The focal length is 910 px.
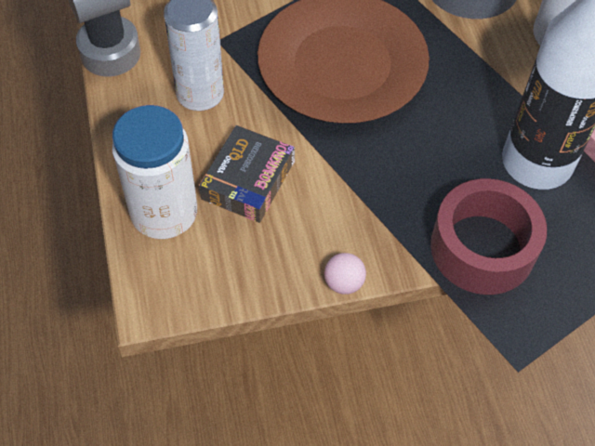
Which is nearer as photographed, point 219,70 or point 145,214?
point 145,214

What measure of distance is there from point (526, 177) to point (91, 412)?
0.99 metres

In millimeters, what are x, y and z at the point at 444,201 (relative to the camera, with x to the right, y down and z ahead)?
(143, -21, 888)

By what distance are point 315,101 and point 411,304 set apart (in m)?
0.83

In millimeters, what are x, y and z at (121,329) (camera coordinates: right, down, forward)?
(-168, 102, 865)

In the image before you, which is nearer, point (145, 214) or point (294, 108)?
point (145, 214)

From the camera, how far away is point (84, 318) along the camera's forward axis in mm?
1717

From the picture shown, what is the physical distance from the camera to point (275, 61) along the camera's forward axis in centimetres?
102.3

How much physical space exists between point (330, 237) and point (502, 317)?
0.18 meters

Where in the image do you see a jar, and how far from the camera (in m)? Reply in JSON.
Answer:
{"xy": [155, 171], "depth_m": 0.812}

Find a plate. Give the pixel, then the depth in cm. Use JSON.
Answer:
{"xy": [343, 59], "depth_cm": 103.7}

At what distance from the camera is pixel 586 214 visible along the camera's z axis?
94.0cm

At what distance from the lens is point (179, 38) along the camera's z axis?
89.9cm

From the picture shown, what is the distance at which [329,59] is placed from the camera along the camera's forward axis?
3.398 ft

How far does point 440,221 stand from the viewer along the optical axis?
34.50 inches

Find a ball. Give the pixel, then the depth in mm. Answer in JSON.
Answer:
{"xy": [345, 273], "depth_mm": 858}

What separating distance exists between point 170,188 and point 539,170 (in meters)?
0.38

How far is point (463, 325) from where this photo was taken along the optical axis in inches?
67.88

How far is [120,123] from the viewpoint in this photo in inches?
32.18

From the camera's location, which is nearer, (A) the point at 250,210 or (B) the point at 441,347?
(A) the point at 250,210
